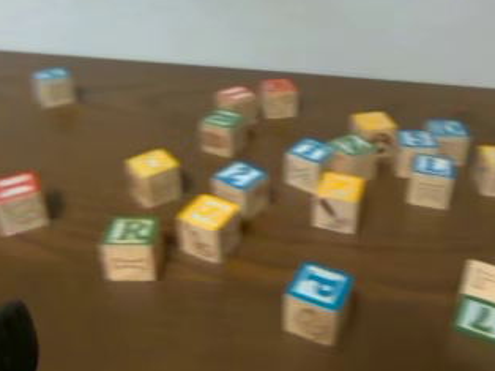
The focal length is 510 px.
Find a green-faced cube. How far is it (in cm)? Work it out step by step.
Position in the image: (130, 247)
Edge pixels: (131, 217), (131, 280)
Apparent size = 280 - 217 = 63 px
Actual size ≈ 4.0 cm
Distance from the camera = focal length · actual size / apparent size = 510 · 4.0 / 63 = 32.4 cm
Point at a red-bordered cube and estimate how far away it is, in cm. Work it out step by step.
Position in the image: (18, 209)
Edge pixels: (10, 175), (24, 230)
Apparent size = √((24 - 10)² + (230 - 175)²) = 57 px
Actual size ≈ 4.1 cm
Distance from the camera = focal length · actual size / apparent size = 510 · 4.1 / 57 = 36.7 cm
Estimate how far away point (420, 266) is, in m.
0.347
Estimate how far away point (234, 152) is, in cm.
45.7
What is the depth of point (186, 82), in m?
0.591
